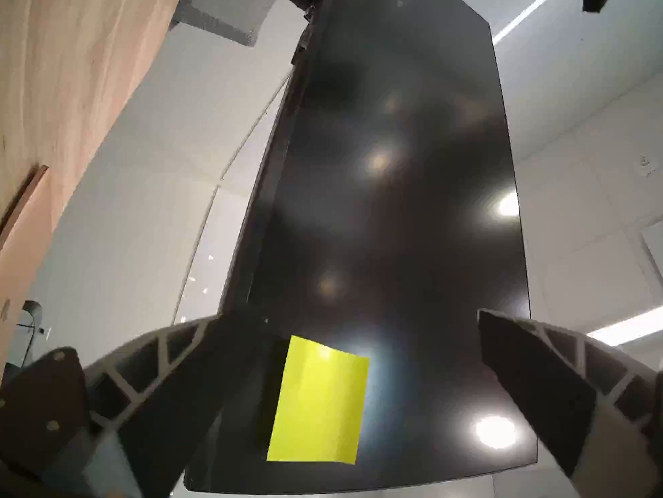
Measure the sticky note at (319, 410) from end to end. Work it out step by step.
Actual span ~ 7.6 cm
Edges: (310, 461), (332, 348)
Apparent span = sqrt((332 - 310)**2 + (461 - 348)**2) = 115 px
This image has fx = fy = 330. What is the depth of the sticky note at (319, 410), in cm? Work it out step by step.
Distance = focal length * actual span / apparent span = 330 * 7.6 / 115 = 21.8 cm
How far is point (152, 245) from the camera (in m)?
2.205
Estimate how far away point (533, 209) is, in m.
2.375
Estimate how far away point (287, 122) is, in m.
0.292
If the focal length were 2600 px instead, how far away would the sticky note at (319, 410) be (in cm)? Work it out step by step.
Distance = focal length * actual span / apparent span = 2600 * 7.6 / 115 = 171.8 cm
